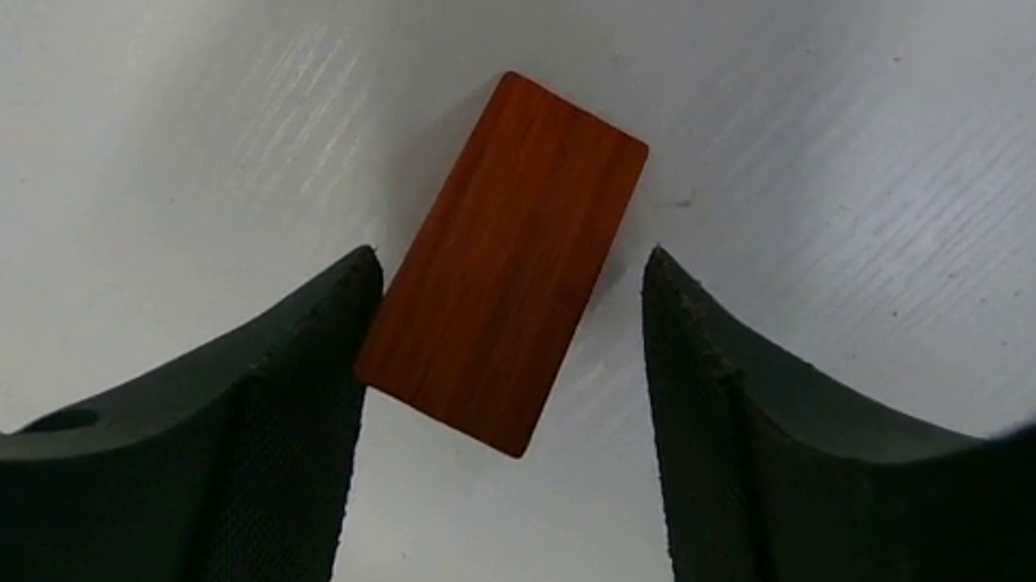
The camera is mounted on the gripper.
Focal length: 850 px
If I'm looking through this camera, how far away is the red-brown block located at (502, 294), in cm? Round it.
14
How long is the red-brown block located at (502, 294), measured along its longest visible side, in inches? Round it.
2
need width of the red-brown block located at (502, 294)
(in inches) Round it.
1
